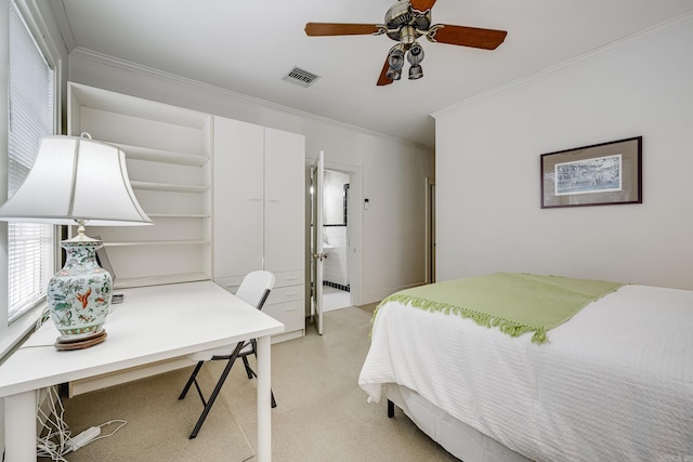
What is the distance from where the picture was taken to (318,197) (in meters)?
3.16

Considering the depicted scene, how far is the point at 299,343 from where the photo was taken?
9.42 ft

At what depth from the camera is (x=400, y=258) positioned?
479cm

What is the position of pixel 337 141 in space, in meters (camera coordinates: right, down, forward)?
(-0.13, -1.29, 3.97)

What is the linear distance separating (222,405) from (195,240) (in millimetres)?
1411

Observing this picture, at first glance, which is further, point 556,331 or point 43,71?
point 43,71

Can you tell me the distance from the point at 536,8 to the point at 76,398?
13.7 ft

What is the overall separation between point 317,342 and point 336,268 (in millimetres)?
2798

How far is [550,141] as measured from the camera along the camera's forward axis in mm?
2670

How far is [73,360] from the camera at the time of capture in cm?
91

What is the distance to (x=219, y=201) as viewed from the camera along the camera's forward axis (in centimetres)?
254

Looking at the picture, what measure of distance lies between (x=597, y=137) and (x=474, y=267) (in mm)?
1637

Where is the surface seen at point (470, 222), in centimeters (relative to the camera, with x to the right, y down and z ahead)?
(147, -10, 329)

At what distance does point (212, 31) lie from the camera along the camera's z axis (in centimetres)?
215

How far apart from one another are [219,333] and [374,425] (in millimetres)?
1129

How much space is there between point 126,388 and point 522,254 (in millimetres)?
3666

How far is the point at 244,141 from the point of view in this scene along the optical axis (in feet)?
8.73

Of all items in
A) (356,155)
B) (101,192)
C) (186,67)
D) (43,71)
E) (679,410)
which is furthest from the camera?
(356,155)

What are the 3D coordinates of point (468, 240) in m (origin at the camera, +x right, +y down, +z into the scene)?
(1.45, 0.12, 3.30)

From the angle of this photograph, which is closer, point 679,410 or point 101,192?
point 679,410

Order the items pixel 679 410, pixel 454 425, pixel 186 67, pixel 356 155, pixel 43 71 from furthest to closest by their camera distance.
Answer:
pixel 356 155, pixel 186 67, pixel 43 71, pixel 454 425, pixel 679 410

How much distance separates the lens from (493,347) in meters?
1.12
